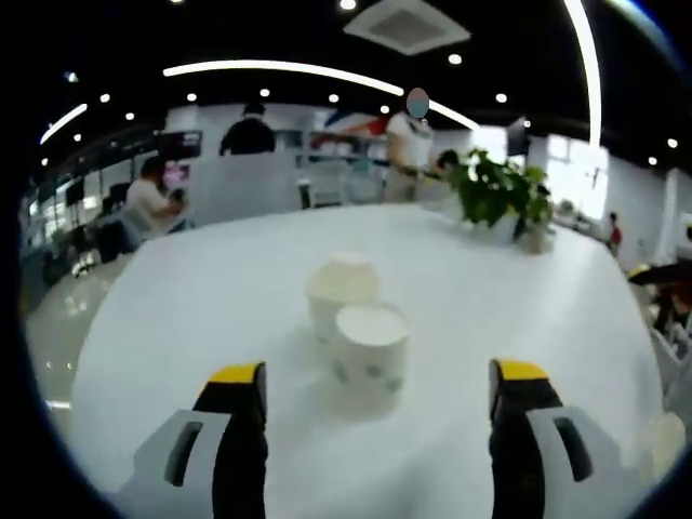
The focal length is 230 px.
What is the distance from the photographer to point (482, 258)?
1.721 ft

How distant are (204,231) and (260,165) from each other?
358 millimetres

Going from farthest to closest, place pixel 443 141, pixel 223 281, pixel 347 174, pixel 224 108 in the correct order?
pixel 443 141 > pixel 224 108 > pixel 347 174 > pixel 223 281

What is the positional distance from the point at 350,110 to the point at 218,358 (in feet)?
20.044

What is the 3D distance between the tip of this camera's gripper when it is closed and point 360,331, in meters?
0.026

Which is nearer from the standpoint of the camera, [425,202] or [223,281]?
[223,281]

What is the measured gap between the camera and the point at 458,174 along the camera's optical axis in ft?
2.148

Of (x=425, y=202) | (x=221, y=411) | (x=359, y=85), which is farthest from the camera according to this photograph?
(x=359, y=85)

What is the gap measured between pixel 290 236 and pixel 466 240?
20.32 inches

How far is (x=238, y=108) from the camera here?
334.6 centimetres

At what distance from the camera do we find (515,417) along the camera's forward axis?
0.186 feet

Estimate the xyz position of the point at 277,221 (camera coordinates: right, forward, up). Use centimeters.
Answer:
(-31.6, 74.2, 15.5)

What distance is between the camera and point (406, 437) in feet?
0.476

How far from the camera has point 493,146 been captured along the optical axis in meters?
4.622

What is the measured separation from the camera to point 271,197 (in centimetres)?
85.6

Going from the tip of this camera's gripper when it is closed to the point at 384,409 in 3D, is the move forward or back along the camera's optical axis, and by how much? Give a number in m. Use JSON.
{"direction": "forward", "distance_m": 0.047}

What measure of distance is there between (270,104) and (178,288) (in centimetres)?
518.1

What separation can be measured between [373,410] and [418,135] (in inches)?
61.89

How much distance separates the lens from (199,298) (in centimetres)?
29.0

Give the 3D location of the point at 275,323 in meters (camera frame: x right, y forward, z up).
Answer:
(-0.117, 0.266, -0.072)

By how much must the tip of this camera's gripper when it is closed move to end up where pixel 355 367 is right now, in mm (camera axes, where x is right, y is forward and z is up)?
(-7, 20, -18)

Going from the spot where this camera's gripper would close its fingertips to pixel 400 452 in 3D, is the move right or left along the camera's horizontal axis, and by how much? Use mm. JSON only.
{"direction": "right", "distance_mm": 27}

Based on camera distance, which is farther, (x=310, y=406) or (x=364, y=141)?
(x=364, y=141)

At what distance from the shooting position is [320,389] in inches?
7.35

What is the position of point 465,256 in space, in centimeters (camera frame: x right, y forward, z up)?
(23.5, 52.8, 2.2)

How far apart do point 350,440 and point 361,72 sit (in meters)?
4.969
